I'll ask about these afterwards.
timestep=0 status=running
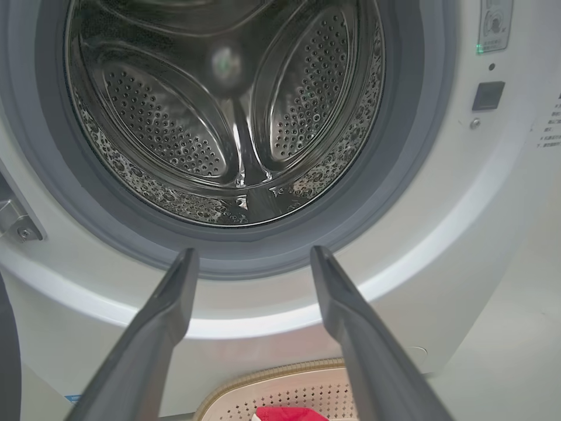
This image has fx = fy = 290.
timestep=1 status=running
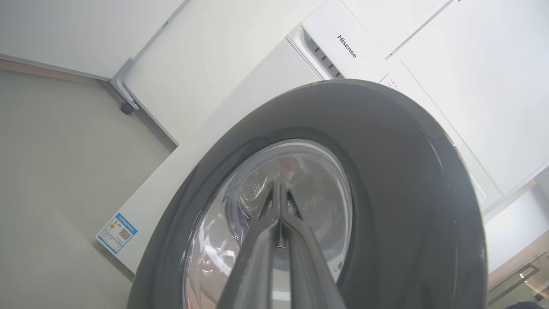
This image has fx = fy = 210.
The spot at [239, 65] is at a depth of 84.7 cm.
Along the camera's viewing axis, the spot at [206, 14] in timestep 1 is 83.5 cm out.
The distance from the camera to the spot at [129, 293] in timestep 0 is 26.9 cm.
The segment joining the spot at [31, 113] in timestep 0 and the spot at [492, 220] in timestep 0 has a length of 36.9 cm.
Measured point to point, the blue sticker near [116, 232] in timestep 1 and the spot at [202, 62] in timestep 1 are 68.8 cm apart.
